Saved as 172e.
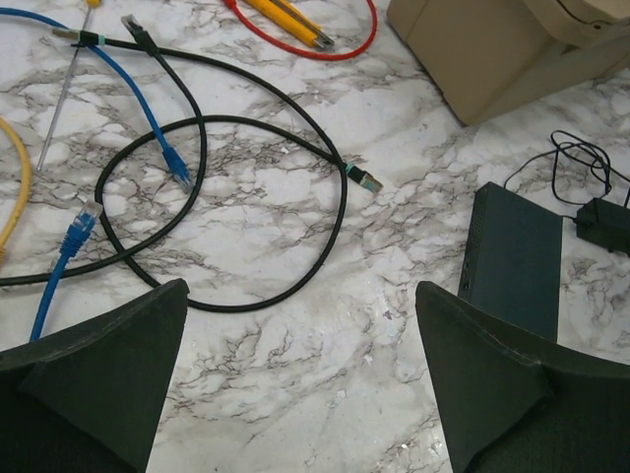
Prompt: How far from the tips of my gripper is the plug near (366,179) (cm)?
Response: 27.3

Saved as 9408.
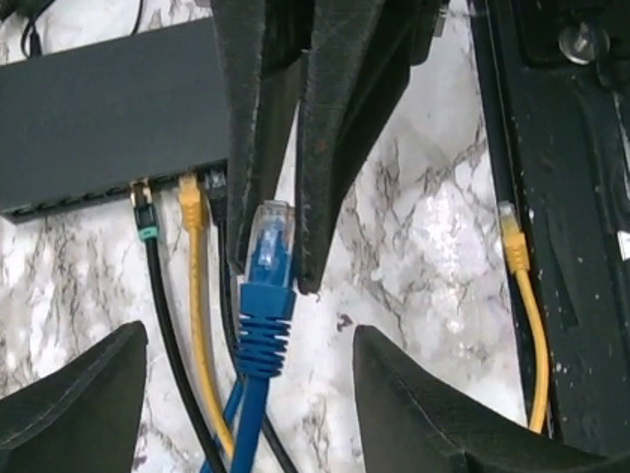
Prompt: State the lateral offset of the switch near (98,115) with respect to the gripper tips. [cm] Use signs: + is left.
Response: +9.9

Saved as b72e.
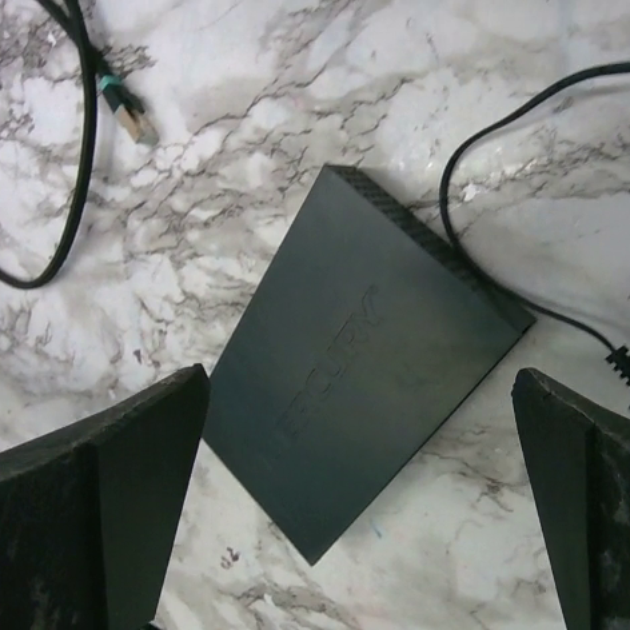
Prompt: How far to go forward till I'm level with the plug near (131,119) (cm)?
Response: 17.3

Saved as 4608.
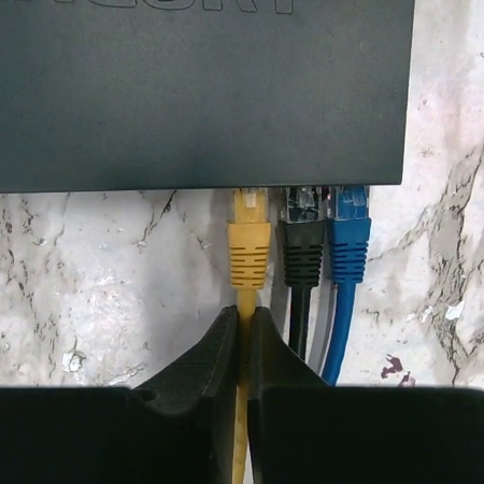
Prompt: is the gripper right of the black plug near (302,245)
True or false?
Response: false

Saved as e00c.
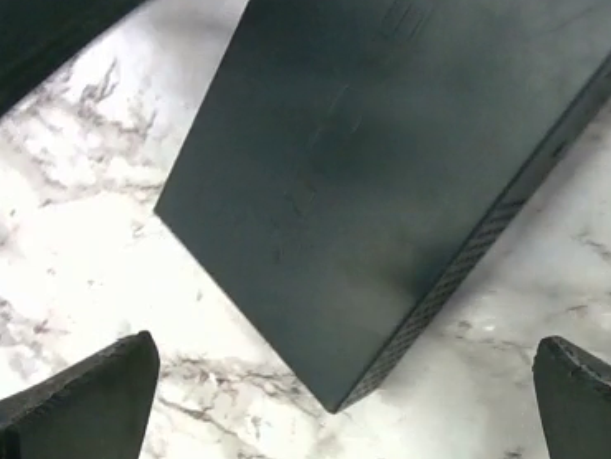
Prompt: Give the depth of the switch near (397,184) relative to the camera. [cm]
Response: 17.7

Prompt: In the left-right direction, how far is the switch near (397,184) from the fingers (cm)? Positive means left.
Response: -1.4

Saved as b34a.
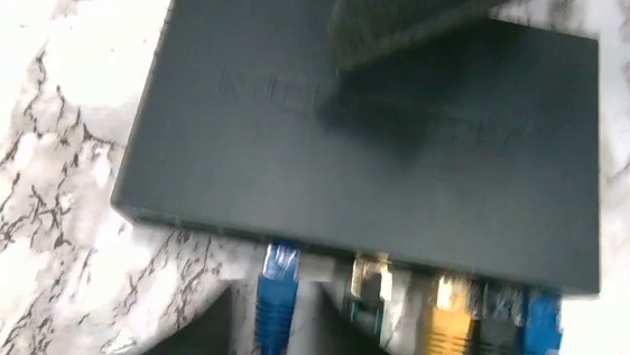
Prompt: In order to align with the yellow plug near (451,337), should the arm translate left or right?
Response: right

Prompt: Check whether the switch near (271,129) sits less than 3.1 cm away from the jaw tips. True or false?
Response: false

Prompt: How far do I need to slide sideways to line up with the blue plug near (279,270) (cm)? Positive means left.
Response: -0.1

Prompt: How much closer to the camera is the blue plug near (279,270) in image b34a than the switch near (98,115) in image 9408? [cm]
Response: 20.8

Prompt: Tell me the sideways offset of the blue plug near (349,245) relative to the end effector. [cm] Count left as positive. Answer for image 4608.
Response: -3.4

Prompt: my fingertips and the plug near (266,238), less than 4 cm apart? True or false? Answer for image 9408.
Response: true

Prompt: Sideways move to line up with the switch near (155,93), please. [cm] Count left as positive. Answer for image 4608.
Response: +2.1

